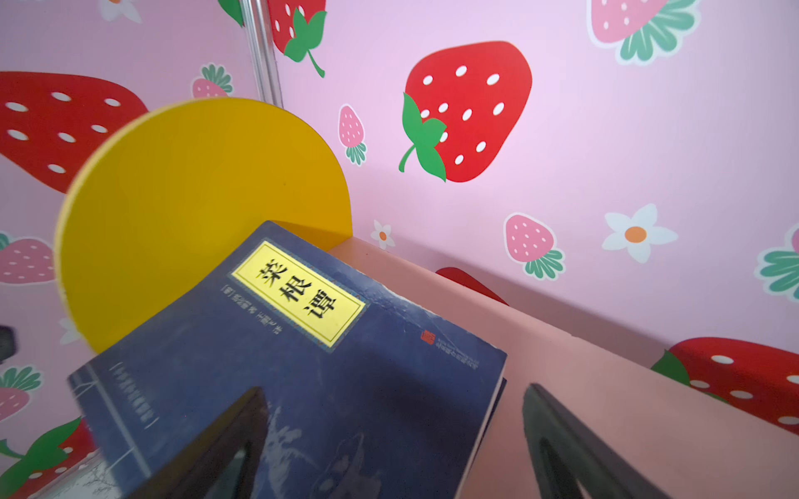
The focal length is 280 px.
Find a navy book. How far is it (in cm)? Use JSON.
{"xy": [378, 381], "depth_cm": 13.3}
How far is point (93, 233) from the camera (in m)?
0.140
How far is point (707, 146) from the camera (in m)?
0.254
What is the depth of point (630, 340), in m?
0.354
